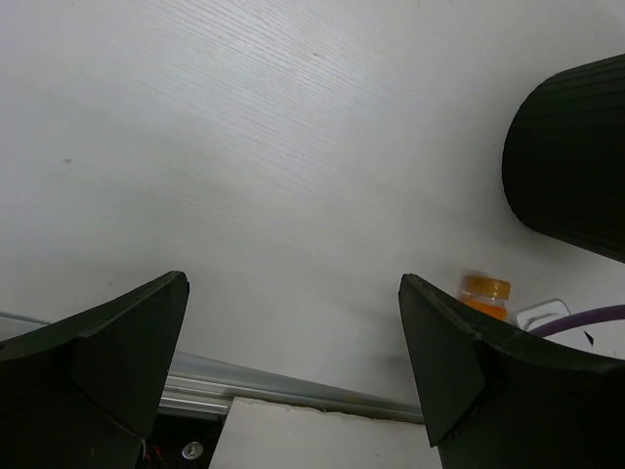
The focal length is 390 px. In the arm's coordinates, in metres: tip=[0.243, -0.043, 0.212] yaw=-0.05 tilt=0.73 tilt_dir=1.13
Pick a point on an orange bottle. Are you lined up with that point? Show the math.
Orange bottle: pixel (484, 293)
Where the gripper would land if lowered straight down: (226, 209)
Error right in the picture ≈ 0.262 m
Error up in the picture ≈ -0.096 m
Picture right, in the arm's axes = (cos(yaw), sin(yaw)) = (cos(-0.05), sin(-0.05)) = (0.999, -0.050)
Picture up, in the arm's axes = (-sin(yaw), cos(yaw)) = (0.050, 0.999)
Move = error right * picture right + error up * picture up = 0.262 * (0.999, -0.050) + (-0.096) * (0.050, 0.999) = (0.257, -0.109) m
New position = tip + move = (0.243, -0.043) + (0.257, -0.109) = (0.500, -0.152) m
Length of the move = sqrt(0.257^2 + (-0.109)^2) = 0.279 m
Lined up (within 0.02 m)? 0.279 >= 0.02, so no
